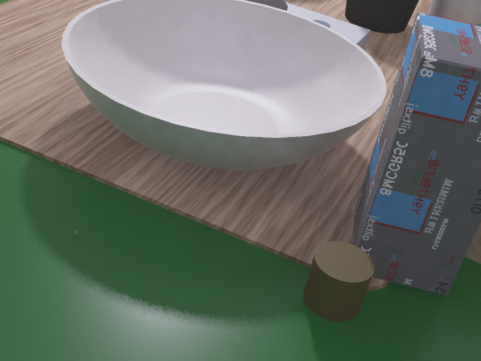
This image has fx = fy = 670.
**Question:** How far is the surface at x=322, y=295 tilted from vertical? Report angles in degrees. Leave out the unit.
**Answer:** 0

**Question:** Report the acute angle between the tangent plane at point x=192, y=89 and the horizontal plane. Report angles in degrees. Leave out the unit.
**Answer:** 4

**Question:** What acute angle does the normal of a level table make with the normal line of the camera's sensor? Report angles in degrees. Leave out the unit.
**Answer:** 56

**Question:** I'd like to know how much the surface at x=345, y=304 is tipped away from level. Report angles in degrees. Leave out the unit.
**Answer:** 90

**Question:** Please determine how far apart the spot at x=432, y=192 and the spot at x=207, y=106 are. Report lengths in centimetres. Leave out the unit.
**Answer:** 17

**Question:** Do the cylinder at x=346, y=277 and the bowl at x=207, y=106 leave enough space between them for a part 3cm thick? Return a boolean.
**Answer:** true

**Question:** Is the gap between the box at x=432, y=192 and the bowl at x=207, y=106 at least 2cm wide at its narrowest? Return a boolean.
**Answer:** false

